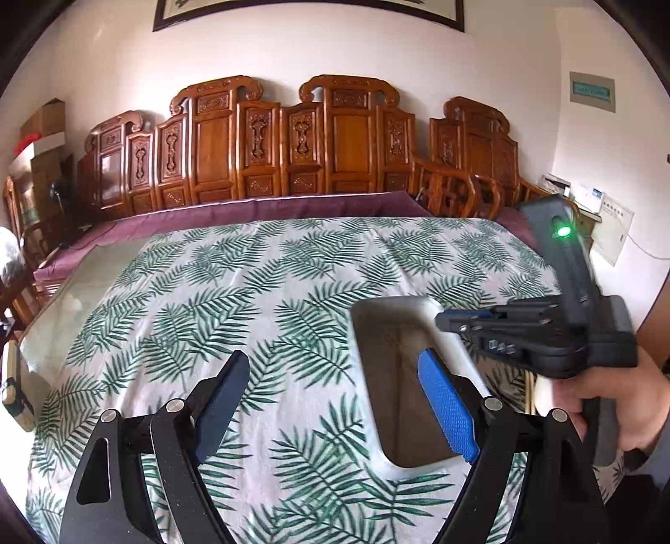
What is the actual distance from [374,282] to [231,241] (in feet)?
1.099

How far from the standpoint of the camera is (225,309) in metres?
0.366

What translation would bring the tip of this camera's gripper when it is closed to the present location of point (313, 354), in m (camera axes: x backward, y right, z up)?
(-0.178, -0.025, -0.051)

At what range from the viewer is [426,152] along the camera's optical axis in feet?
4.073

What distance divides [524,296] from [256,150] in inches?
48.25

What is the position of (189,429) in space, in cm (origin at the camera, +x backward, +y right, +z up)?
(-6.6, -4.8, -4.8)

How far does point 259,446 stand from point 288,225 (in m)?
0.516

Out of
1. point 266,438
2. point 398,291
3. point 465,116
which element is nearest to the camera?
point 266,438

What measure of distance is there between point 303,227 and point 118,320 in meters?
0.458

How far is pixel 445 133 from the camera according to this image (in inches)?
45.76

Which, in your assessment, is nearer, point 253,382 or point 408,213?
point 253,382

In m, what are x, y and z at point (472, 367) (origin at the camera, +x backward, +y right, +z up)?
(-0.231, 0.143, -0.086)

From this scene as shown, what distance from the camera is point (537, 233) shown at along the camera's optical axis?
108 mm

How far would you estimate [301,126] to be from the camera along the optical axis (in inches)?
42.62

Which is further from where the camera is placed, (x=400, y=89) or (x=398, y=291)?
(x=400, y=89)

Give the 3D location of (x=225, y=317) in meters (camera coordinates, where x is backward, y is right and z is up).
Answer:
(-0.348, -0.157, -0.048)

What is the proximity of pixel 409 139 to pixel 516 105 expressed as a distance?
36.97 inches

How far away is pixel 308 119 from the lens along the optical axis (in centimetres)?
107.3

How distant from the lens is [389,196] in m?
1.162

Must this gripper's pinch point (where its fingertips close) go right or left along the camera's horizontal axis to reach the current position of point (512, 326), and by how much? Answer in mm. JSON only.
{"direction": "right", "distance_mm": 116}

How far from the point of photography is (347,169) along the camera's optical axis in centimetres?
119.1

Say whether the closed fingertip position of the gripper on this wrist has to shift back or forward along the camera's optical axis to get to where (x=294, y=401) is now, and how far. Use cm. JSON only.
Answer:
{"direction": "forward", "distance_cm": 12.4}

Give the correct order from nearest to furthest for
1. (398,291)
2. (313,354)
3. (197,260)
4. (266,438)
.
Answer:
(266,438) < (313,354) < (398,291) < (197,260)

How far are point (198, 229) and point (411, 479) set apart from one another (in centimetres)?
68.5

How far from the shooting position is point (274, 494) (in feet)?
0.556

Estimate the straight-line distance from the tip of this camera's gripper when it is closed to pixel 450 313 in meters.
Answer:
0.137

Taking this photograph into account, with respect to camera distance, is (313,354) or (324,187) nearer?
(313,354)
